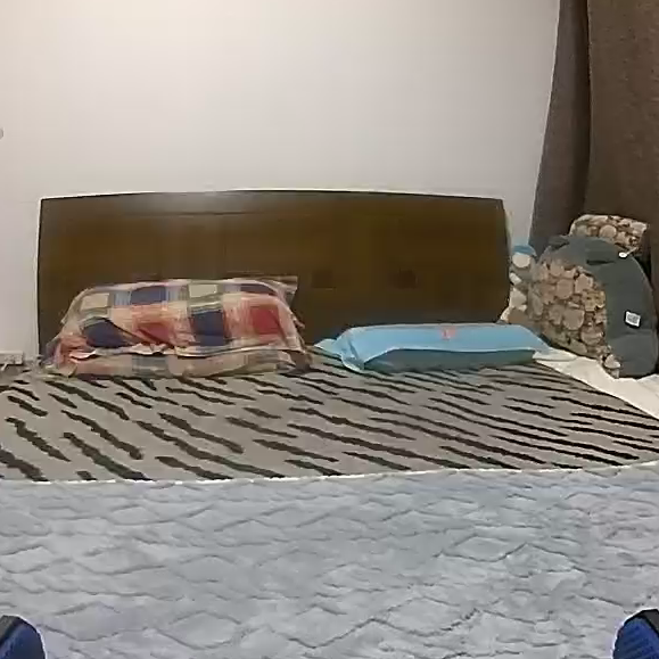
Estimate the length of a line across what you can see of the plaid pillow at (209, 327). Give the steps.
Real size ≈ 61.8 cm
Endpoints: (60, 331), (301, 326)
Apparent size = sqrt((301 - 60)^2 + (331 - 326)^2) = 241 px
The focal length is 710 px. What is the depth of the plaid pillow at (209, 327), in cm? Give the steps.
Distance from the camera = focal length * real size / apparent size = 710 * 61.8 / 241 = 182.1 cm
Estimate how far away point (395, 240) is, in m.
2.106
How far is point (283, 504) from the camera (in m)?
0.873
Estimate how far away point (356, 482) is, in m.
0.951
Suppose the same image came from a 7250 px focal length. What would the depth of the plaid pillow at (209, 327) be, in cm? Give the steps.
Distance from the camera = focal length * real size / apparent size = 7250 * 61.8 / 241 = 1859.1 cm
